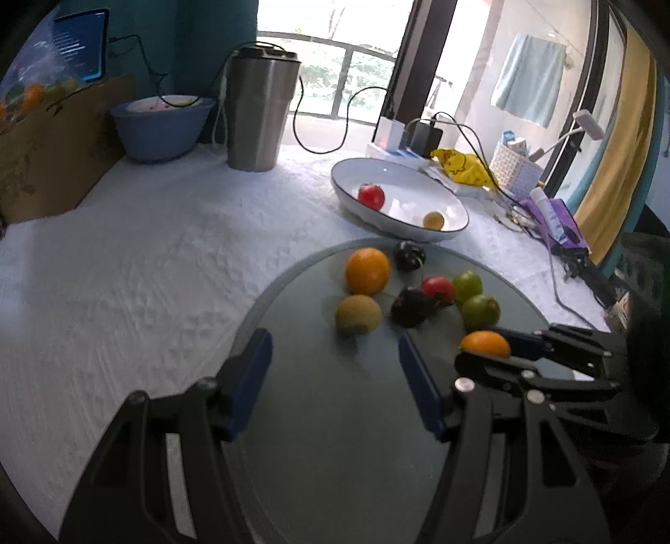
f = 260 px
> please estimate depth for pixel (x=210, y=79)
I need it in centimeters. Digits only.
27.9
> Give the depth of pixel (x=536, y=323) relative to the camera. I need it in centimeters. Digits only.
20.6
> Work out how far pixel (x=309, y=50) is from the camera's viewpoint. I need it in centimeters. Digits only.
130.4
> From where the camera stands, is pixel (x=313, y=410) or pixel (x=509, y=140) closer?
pixel (x=313, y=410)
